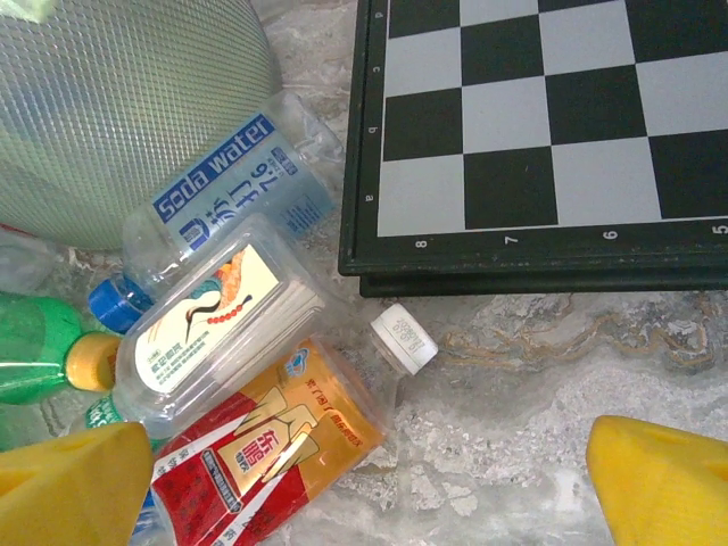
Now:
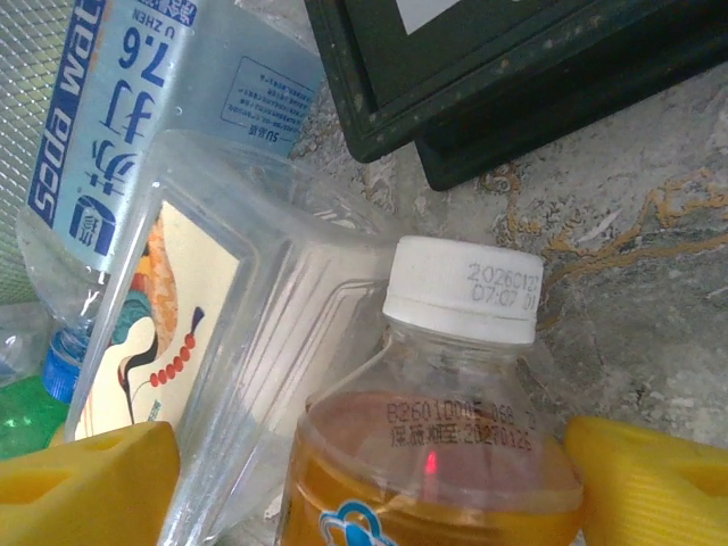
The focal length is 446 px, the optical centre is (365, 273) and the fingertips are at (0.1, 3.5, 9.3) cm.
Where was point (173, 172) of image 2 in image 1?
[257, 231]
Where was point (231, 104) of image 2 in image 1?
[288, 209]
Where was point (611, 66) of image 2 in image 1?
[445, 278]
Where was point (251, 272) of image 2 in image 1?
[281, 289]
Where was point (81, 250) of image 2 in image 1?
[181, 242]
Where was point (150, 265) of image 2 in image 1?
[229, 268]
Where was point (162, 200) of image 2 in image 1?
[248, 243]
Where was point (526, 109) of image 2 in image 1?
[410, 279]
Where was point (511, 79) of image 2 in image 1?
[405, 272]
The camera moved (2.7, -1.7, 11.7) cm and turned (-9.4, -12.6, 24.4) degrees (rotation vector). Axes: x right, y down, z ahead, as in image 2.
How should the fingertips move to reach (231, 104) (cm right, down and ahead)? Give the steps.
In image 1: (288, 209)
Lens distortion: small
Without the rotation = (288, 209) rotated by (9.4, 12.6, -24.4) degrees = (348, 154)
Disparity in x = 348 − 231 = 117 px
Pixels from centre = 348 − 365 = -17 px
Depth = (focal length × move right − pixels from centre × move ahead) ÷ disparity = (446 × 2.7 − (-17) × 11.7) ÷ 117 = (1204.2 − (-198.9)) ÷ 117 = 1403.1 ÷ 117 = 12.0 cm
Right of the camera = (x − centre x) × depth ÷ focal length = (231 − 365) × 12.0 ÷ 446 = -3.6 cm
Down from the camera = (y − centre y) × depth ÷ focal length = (104 − 273) × 12.0 ÷ 446 = -4.5 cm
From the fingertips = (right, down, depth) − fingertips = (-3.6, -4.5, 12.0) − (0.1, 3.5, 9.3) = (-3.7, -8.0, 2.7) cm
Between the fingers? no
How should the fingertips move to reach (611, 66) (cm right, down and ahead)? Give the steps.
In image 1: (445, 278)
Lens distortion: small
Without the rotation = (445, 278) rotated by (9.4, 12.6, -24.4) degrees = (530, 146)
Disparity in x = 530 − 611 = -81 px
Pixels from centre = 530 − 365 = 165 px
Depth = (focal length × move right − pixels from centre × move ahead) ÷ disparity = (446 × 2.7 − 165 × 11.7) ÷ (-81) = (1204.2 − 1930.5) ÷ (-81) = -726.3 ÷ (-81) = 9.0 cm
Right of the camera = (x − centre x) × depth ÷ focal length = (611 − 365) × 9.0 ÷ 446 = 5.0 cm
Down from the camera = (y − centre y) × depth ÷ focal length = (66 − 273) × 9.0 ÷ 446 = -4.2 cm
From the fingertips = (right, down, depth) − fingertips = (5.0, -4.2, 9.0) − (0.1, 3.5, 9.3) = (4.9, -7.7, -0.3) cm
Between the fingers? no
